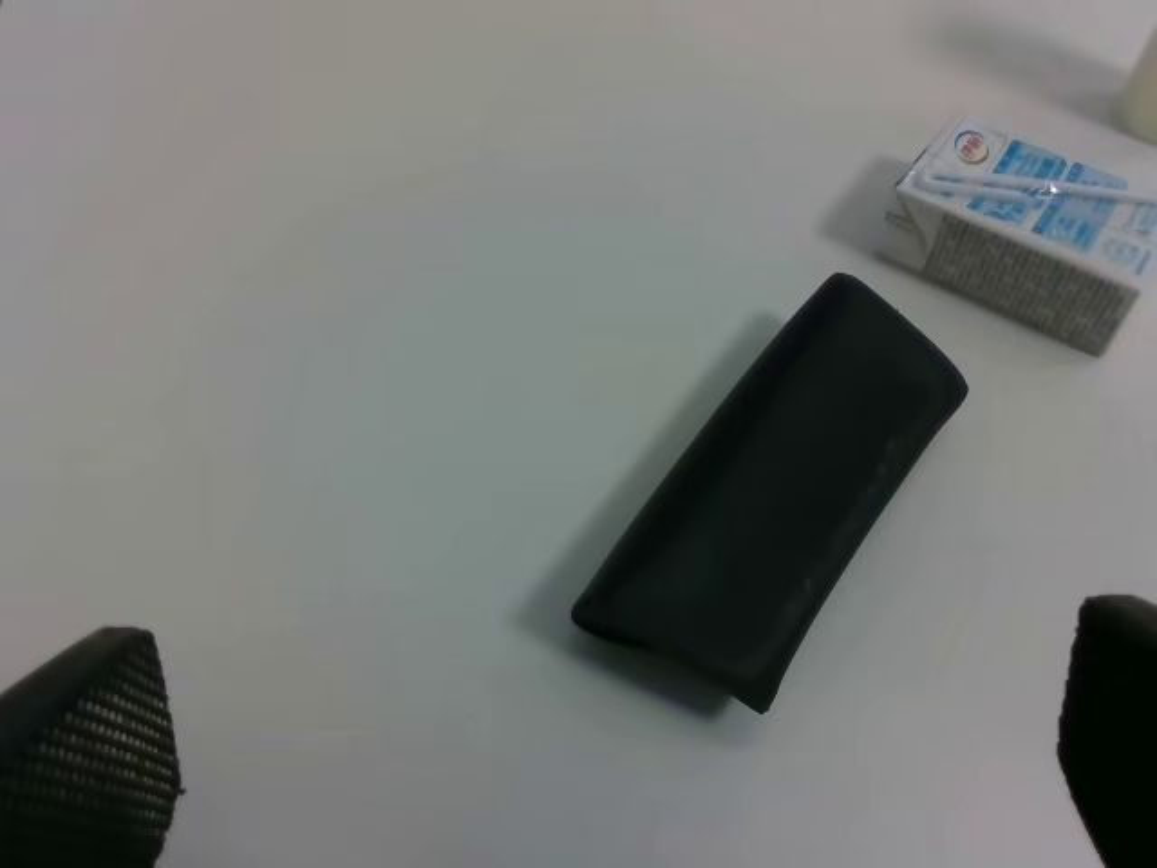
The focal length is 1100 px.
please estimate depth for the pouch
[inches]
=> 15.2 inches
Is the pouch small enough across to fit a 1.4 inches opening? Reply YES or NO.
=> NO
What depth does the camera see the carton at, in inches?
=> 17.8 inches
What's the as-the-crow-flies distance from the carton seen at [1025, 228] to the pouch seen at [772, 490], in inches?
=> 6.6 inches
